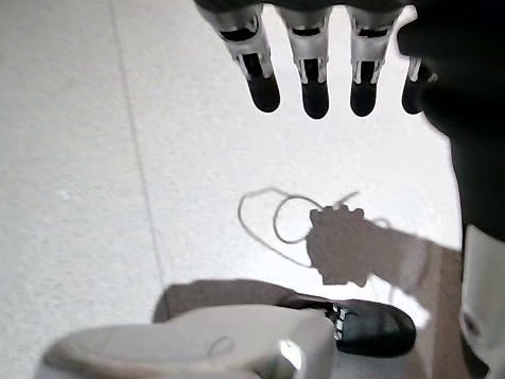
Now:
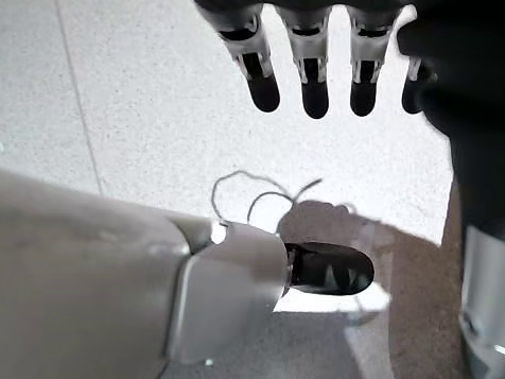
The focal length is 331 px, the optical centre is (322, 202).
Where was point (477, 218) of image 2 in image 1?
on the gripper
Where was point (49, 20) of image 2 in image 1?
[113, 74]
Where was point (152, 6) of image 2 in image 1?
[207, 61]
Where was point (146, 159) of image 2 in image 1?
[197, 210]
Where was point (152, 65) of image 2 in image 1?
[205, 118]
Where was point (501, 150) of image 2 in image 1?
on the gripper
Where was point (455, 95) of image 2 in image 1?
on the gripper
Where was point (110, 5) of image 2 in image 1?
[169, 60]
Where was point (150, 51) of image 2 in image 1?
[204, 104]
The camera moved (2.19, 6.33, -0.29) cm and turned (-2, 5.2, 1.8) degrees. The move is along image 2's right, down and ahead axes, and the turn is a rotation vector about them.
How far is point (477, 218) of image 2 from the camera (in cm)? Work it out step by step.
Match in image 1: it moves with the camera, so can't triangulate
Depth by eye: about 7.7 cm
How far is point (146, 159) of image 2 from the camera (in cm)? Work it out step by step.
Match in image 1: (197, 210)
Lens distortion: small
Without the rotation = (197, 210) rotated by (2, -5.2, -1.8) degrees = (162, 203)
Parallax in y = 203 - 159 = 44 px
Pixels from centre = 203 - 202 = 1 px
Depth = (focal length * move down - pixels from centre * move ahead) / parallax = (331 * 6.33 - 1 * (-0.29)) / 44 = (2095.23 - (-0.29)) / 44 = 2095.52 / 44 = 47.6 cm
